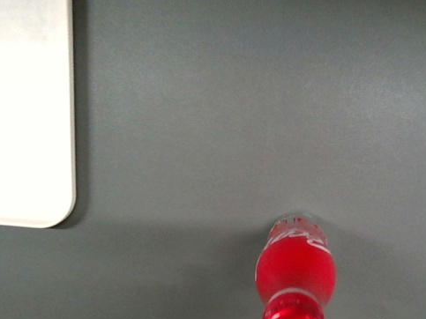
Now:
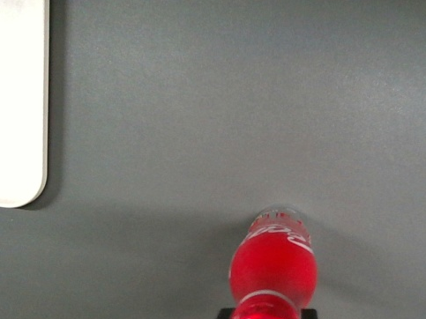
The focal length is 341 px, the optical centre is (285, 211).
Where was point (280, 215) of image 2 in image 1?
[298, 220]
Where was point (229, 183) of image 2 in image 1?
[247, 193]
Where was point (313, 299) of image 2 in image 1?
[334, 295]
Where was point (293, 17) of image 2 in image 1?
[298, 34]
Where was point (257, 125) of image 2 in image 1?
[271, 137]
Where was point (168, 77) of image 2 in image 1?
[185, 97]
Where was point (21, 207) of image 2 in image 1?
[53, 227]
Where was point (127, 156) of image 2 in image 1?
[150, 173]
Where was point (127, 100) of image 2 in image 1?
[147, 121]
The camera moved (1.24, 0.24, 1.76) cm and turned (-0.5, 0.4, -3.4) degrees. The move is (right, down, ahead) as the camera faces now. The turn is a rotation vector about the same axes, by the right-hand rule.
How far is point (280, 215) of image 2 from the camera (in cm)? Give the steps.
Match in image 1: (298, 220)
Lens distortion: small
Corrected for the turn = (298, 220) rotated by (0.5, -0.4, 3.4) degrees = (295, 218)
Shift in x = 295 - 280 = 15 px
Pixels from centre = 295 - 285 = 10 px
Depth = (focal length * move right - pixels from centre * move ahead) / shift = (341 * 1.24 - 10 * 1.76) / 15 = (422.84 - 17.6) / 15 = 405.24 / 15 = 27.0 cm
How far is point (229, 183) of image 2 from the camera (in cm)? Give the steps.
Match in image 1: (247, 193)
Lens distortion: small
Corrected for the turn = (247, 193) rotated by (0.5, -0.4, 3.4) degrees = (246, 188)
Shift in x = 246 - 229 = 17 px
Pixels from centre = 246 - 285 = -39 px
Depth = (focal length * move right - pixels from centre * move ahead) / shift = (341 * 1.24 - (-39) * 1.76) / 17 = (422.84 - (-68.64)) / 17 = 491.48 / 17 = 28.9 cm
